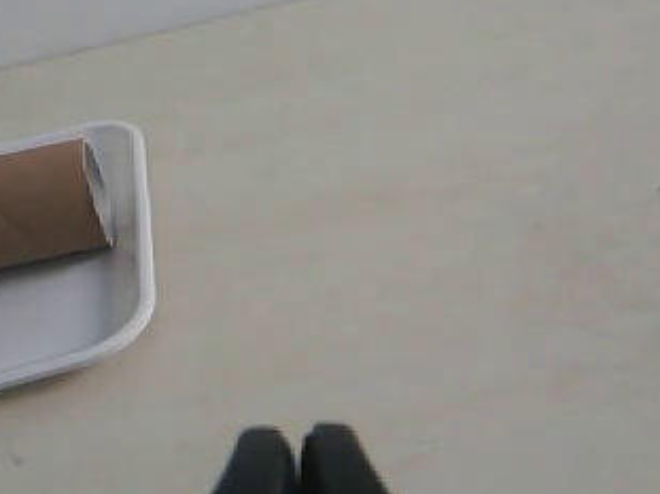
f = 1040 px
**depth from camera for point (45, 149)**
Close to 0.462 meters.

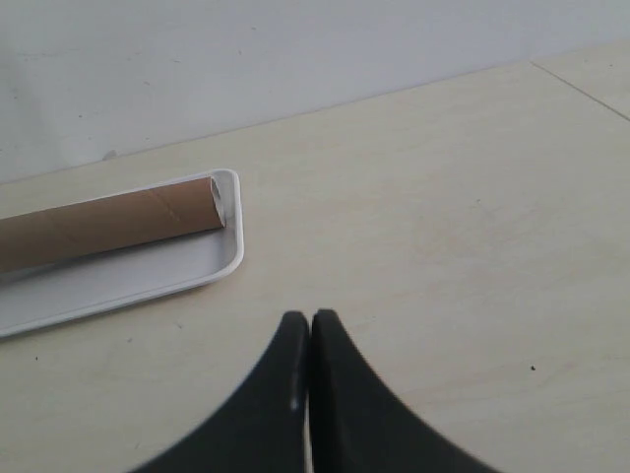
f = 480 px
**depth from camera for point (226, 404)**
Close to 0.076 meters.

